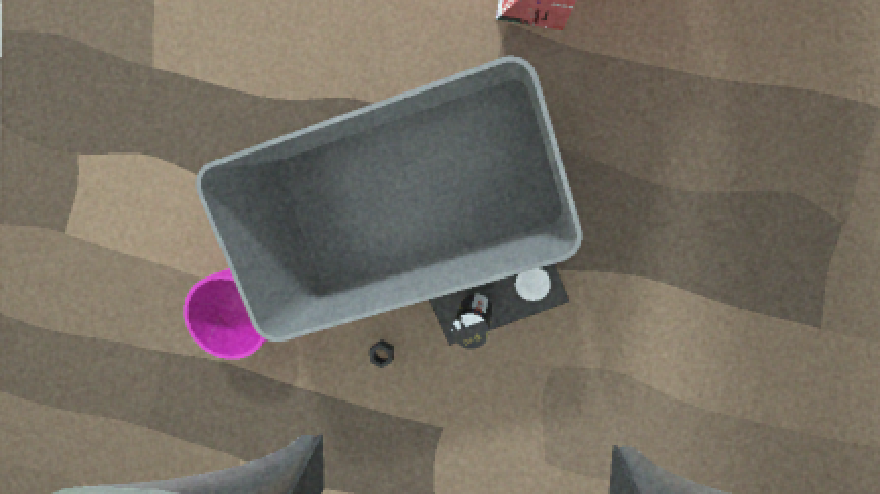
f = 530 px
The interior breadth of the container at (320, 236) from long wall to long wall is 7.6 centimeters.
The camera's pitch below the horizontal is 75°.
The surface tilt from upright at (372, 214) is 90°.
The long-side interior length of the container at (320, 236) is 13.9 centimeters.
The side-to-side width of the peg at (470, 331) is 1.7 centimeters.
